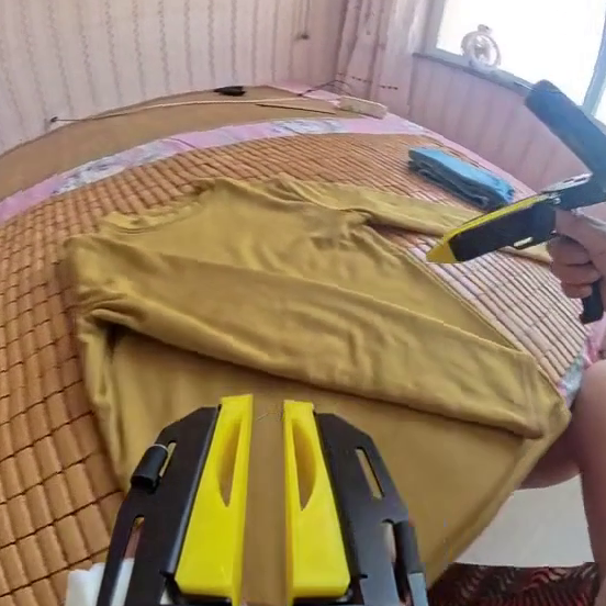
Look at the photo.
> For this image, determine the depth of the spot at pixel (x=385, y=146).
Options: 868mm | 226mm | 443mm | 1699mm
868mm
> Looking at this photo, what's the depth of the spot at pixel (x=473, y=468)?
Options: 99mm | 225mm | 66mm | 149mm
225mm
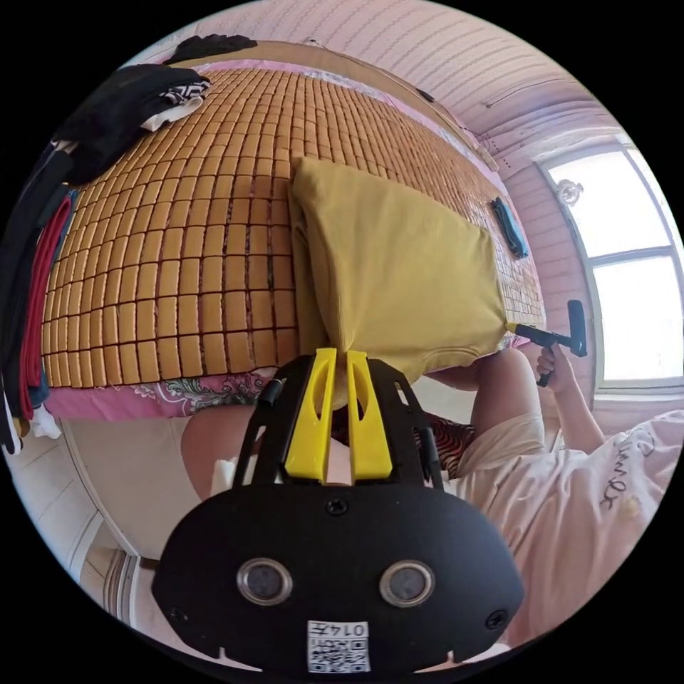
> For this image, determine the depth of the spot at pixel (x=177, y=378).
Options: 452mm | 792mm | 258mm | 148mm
148mm
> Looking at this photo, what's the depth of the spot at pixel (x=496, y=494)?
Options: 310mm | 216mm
216mm
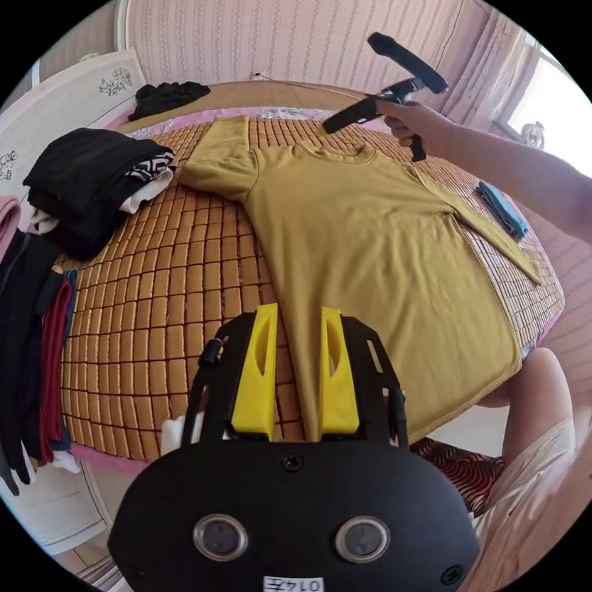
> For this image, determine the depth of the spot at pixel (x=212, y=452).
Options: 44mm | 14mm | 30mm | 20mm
44mm
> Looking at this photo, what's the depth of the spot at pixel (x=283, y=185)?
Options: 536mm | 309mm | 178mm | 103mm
309mm
